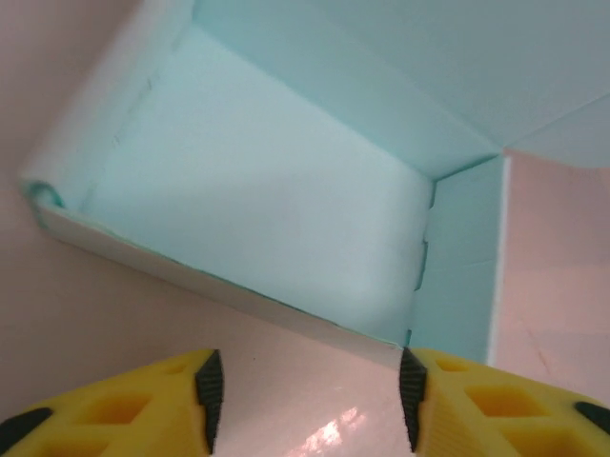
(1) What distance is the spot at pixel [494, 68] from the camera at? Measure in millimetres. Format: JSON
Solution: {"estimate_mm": 134}
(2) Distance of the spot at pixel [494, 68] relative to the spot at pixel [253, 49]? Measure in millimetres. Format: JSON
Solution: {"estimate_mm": 93}
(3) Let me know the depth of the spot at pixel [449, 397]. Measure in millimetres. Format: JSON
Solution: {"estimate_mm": 66}
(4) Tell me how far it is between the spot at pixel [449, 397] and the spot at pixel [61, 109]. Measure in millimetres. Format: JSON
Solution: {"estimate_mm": 134}
